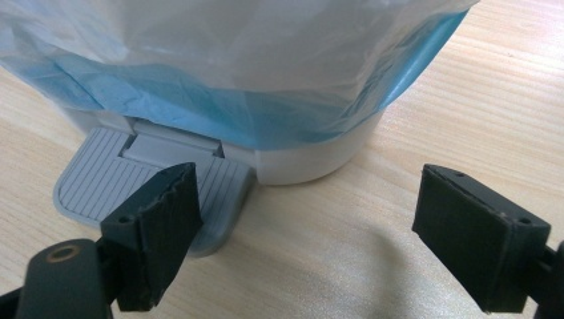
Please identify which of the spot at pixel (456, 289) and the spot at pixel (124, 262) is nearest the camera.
the spot at pixel (124, 262)
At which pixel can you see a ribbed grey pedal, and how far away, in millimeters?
(100, 176), 95 mm
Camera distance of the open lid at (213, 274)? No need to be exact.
not in this picture
